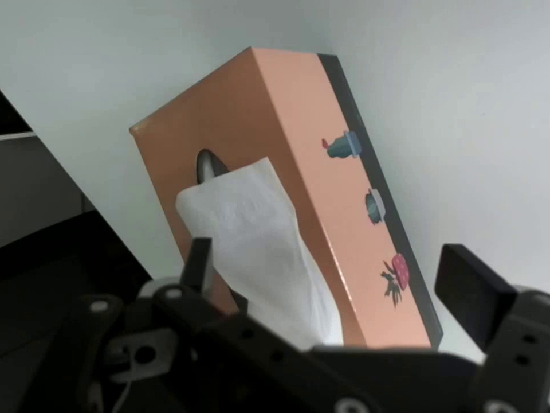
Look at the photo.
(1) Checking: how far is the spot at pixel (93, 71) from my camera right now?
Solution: 46.8 cm
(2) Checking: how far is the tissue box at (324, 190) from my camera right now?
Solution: 24.5 cm
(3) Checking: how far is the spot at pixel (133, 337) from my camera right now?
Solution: 10.8 cm
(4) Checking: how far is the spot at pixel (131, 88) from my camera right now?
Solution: 44.3 cm
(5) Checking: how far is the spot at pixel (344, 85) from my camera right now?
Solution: 31.8 cm
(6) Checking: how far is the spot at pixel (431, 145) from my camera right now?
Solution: 30.9 cm
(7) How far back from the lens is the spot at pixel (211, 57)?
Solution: 38.1 cm
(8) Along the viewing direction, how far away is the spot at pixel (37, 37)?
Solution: 50.3 cm
